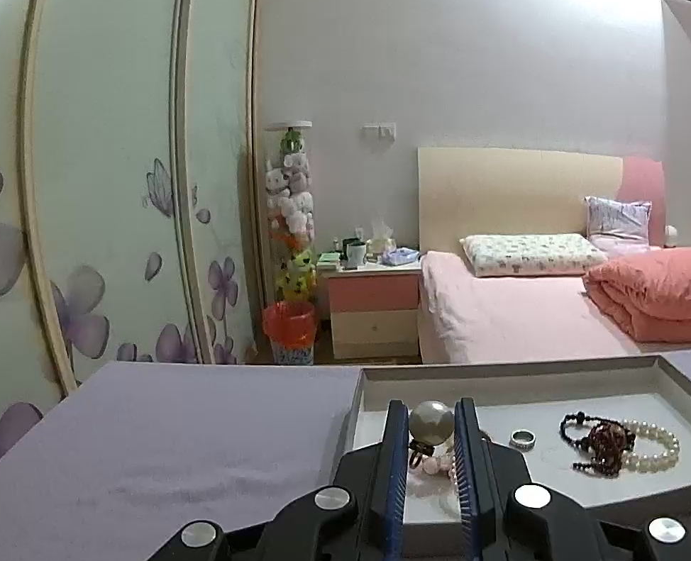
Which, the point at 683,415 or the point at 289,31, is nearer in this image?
the point at 683,415

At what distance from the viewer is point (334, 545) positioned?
0.069 meters

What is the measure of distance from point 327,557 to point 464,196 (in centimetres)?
223.8

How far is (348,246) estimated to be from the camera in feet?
7.084

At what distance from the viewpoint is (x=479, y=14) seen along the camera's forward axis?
1.969 m

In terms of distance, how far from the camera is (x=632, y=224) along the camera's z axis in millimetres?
1969

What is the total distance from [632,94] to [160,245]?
250.0cm

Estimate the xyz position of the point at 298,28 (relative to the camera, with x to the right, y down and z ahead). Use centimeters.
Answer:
(-31.2, -135.4, 208.4)

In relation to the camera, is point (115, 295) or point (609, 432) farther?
point (115, 295)

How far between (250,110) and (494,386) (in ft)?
7.026

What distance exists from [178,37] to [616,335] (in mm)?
1811

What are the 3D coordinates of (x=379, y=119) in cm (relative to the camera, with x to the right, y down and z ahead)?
(15.5, -83.8, 217.4)

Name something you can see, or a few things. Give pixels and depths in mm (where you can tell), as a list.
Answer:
- lavender cloth (147, 445): 357 mm
- pink bed (524, 319): 1351 mm
- flower-printed wardrobe (78, 163): 909 mm
- white pearl bracelet (659, 445)
- silver ring (523, 439)
- dark bead bracelet (599, 442)

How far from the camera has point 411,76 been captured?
210.1 centimetres

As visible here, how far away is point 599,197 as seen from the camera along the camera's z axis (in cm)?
207.0

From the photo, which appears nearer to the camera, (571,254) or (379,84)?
(571,254)

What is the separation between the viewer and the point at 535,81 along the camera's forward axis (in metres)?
2.029

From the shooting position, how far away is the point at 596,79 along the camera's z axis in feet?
6.476
